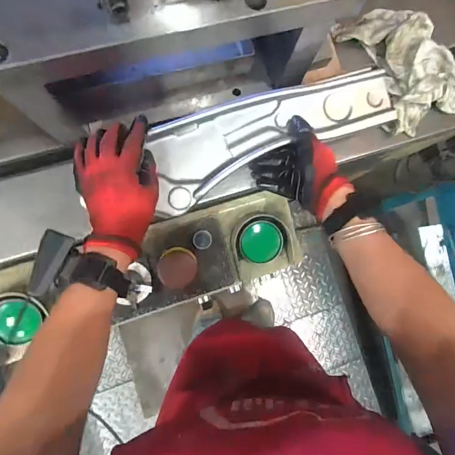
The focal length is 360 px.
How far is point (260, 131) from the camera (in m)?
0.481
